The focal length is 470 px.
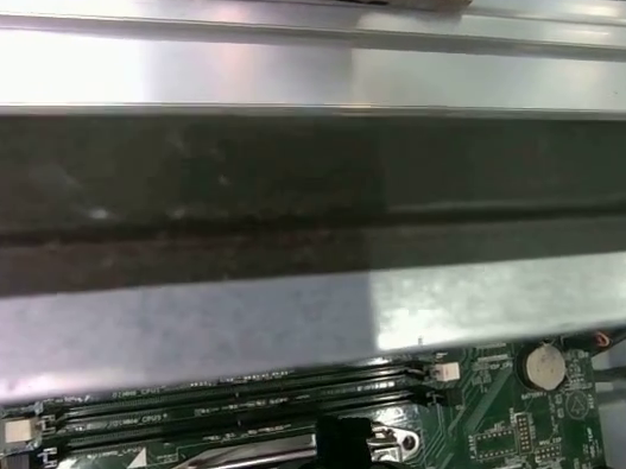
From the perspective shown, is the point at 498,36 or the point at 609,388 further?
the point at 498,36

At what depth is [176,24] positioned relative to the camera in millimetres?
217

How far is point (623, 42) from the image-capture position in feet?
0.923

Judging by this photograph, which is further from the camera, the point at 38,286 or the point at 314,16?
the point at 314,16

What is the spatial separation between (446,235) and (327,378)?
15.4 cm

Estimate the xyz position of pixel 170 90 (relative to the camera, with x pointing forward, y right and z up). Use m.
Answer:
(0.211, -0.063, 0.063)

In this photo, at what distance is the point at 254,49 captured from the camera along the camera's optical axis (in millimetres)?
224

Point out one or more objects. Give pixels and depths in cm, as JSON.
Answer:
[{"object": "silver lever", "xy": [273, 451], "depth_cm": 17.2}]

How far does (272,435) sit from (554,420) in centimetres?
12.7

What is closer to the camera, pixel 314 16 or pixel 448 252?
pixel 448 252

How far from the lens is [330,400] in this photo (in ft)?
0.593

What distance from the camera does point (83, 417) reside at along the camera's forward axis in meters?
0.158

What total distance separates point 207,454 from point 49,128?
16.4 centimetres

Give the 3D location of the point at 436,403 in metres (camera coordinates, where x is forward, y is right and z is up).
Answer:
(0.183, 0.049, -0.067)

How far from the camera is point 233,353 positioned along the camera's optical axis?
33 mm

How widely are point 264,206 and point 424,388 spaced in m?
0.174

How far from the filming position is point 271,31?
228 mm

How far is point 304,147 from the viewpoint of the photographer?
1.35 inches
